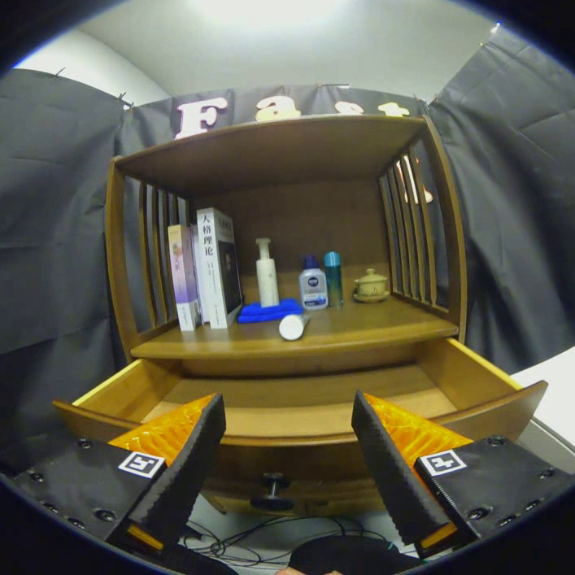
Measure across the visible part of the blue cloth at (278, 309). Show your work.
Physical size ≈ 13.0 cm
Opposite edges: (238, 315), (300, 306)
Apparent size = √((300 − 238)² + (315 − 306)²) = 63 px
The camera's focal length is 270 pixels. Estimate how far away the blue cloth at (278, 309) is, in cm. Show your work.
Depth = focal length × physical size / apparent size = 270 × 13.0 / 63 = 55.7 cm
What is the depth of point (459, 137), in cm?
98.9
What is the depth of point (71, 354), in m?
0.661
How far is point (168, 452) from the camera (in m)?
0.077
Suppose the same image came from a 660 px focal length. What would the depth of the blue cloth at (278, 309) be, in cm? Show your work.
Depth = focal length × physical size / apparent size = 660 × 13.0 / 63 = 136.2 cm
